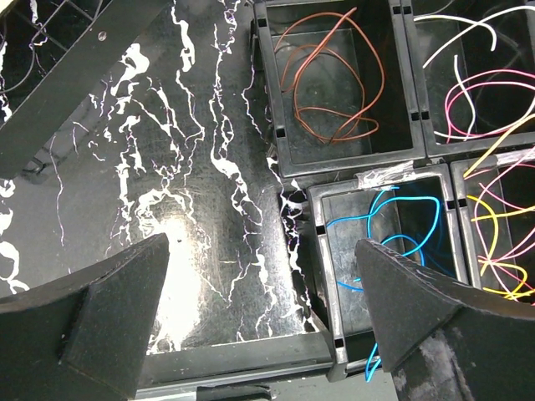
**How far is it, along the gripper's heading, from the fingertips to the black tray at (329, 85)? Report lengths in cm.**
22.6 centimeters

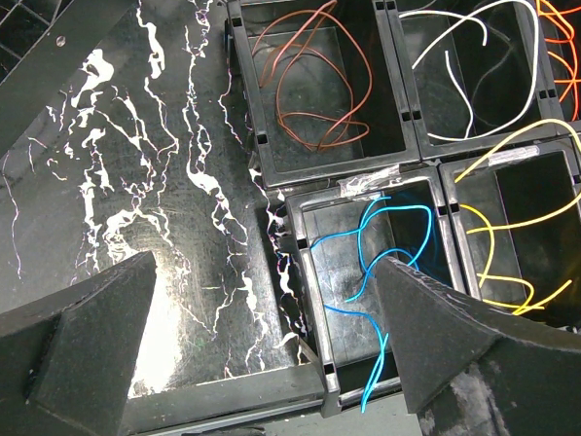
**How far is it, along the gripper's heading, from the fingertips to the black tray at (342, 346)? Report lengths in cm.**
5.0 centimeters

